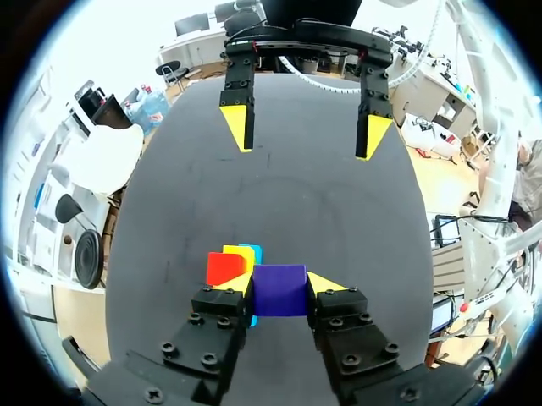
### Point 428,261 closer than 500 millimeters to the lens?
Yes.

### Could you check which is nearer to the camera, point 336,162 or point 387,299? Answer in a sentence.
Measured from the camera, the closer of point 336,162 and point 387,299 is point 387,299.

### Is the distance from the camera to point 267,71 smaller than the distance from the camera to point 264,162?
No.

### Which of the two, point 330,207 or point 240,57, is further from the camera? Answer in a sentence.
Of point 330,207 and point 240,57, the one farther from the camera is point 330,207.

